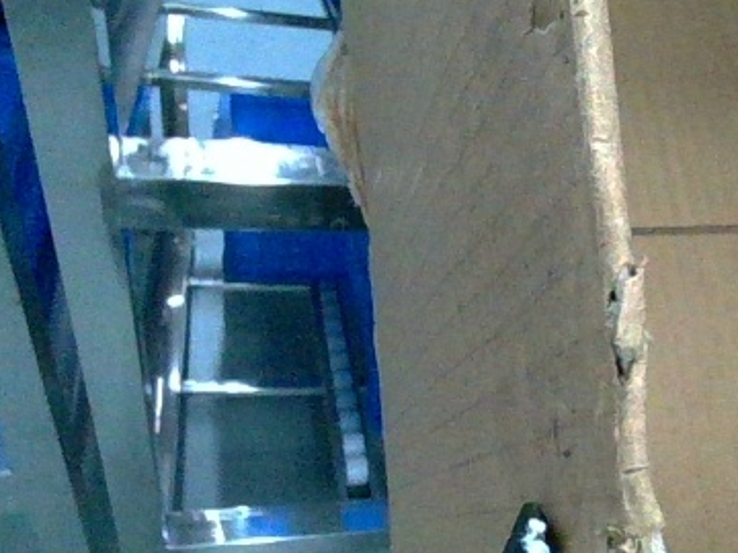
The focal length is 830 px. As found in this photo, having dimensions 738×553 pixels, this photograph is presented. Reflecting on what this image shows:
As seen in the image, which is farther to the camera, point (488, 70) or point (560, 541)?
point (488, 70)

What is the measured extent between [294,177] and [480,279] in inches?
15.47

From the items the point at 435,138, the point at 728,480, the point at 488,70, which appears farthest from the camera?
the point at 728,480

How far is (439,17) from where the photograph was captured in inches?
5.33

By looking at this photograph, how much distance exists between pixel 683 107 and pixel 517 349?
24.7cm

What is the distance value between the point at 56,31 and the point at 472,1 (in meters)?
0.368

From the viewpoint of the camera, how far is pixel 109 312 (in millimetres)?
558

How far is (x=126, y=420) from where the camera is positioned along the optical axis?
0.632 m

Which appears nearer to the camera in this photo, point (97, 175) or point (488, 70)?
point (488, 70)

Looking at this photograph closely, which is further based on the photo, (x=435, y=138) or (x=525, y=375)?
(x=435, y=138)

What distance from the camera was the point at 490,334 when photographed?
0.379ft

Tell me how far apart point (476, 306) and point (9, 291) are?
1.572 ft

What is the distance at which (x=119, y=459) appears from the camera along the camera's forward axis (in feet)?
2.173

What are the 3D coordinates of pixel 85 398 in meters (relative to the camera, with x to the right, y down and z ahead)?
(-0.218, 0.097, 0.680)

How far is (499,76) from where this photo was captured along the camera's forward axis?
0.345ft

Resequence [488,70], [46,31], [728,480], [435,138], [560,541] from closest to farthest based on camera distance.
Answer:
[560,541]
[488,70]
[435,138]
[728,480]
[46,31]

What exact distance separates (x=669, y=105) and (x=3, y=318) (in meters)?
0.430

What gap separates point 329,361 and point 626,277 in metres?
0.959

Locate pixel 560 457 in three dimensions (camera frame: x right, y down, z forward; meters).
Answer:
(0.020, 0.019, 0.086)

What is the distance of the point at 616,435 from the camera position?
0.072m

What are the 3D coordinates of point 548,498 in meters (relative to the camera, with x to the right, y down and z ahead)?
(0.020, 0.025, 0.090)

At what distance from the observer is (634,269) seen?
0.242 feet

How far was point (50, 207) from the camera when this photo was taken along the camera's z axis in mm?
495
